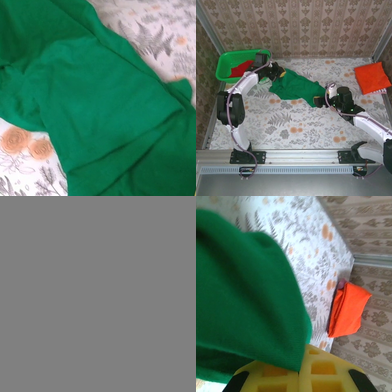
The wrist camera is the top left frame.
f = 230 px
Prompt: How far must the jaws travel forward to reach the level of the dark green cloth t-shirt seen at (x=94, y=115)?
1) 17.0cm
2) 7.8cm
Response: 1

Prompt: Is the dark green cloth t-shirt seen at (x=94, y=115) sitting left or right of the fingertips?
1) left
2) right
Response: 2

